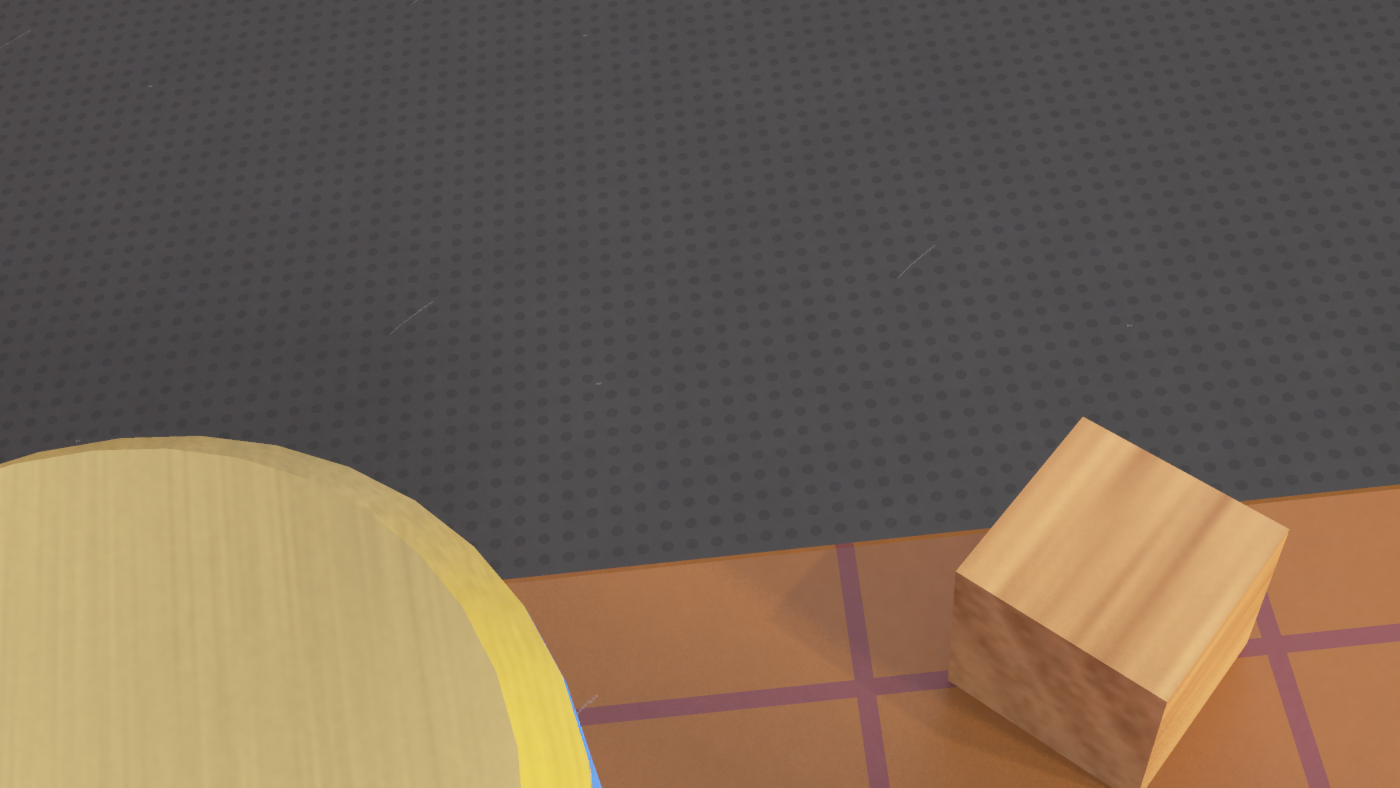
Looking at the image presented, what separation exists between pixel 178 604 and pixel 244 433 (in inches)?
39.49

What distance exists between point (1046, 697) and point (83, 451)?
130 mm

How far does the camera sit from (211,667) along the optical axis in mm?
109

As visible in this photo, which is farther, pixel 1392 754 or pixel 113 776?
pixel 1392 754

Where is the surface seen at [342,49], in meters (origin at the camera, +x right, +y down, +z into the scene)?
(-0.290, -0.279, 1.308)

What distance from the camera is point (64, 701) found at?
108 millimetres

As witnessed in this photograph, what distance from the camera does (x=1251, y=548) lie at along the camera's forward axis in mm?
199

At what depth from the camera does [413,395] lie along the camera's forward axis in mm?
1085

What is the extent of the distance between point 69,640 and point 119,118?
126.5 centimetres

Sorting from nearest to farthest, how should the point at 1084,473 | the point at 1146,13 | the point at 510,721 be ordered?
the point at 510,721 → the point at 1084,473 → the point at 1146,13

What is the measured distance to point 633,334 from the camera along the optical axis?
1.10 meters

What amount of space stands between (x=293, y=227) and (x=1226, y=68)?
2.305 ft

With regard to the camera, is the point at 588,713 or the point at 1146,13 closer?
the point at 588,713

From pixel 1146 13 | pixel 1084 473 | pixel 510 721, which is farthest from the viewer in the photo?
pixel 1146 13

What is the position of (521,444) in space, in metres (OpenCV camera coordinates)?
(-0.116, 0.033, 1.052)

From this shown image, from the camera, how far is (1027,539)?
0.20 metres

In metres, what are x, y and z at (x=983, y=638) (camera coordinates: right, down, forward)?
(0.036, 0.031, 0.208)

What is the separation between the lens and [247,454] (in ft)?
0.40

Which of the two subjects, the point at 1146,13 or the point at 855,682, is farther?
the point at 1146,13

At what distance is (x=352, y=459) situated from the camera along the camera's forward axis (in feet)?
3.47

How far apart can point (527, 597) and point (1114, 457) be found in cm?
8.7

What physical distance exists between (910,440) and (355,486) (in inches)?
36.28

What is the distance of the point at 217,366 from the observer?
111.6 centimetres
